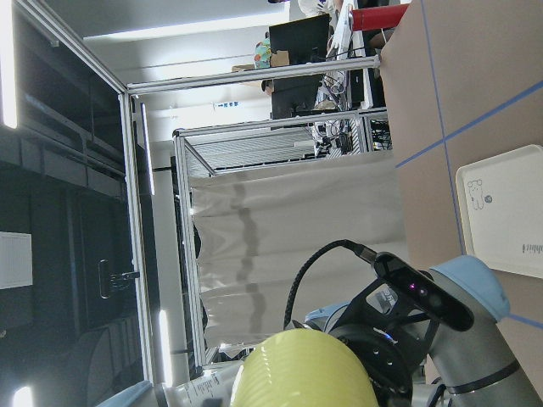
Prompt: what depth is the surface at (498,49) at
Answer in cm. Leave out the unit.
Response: 71.2

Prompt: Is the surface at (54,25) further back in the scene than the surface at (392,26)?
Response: No

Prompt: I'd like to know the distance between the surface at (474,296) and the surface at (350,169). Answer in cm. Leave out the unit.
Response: 162.2

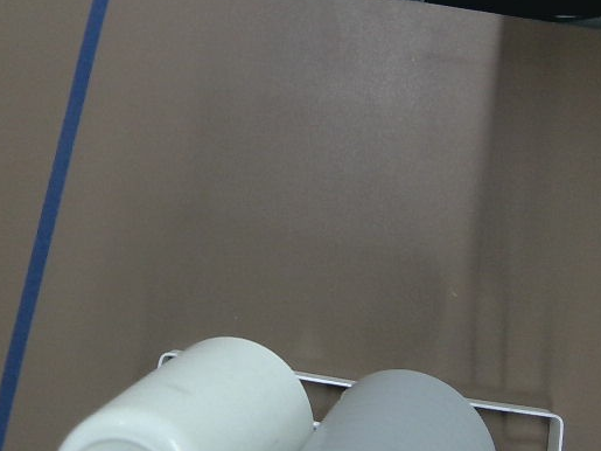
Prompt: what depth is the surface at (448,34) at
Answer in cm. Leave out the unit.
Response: 33.8

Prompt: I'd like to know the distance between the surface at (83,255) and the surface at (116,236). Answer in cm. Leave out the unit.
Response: 2.3

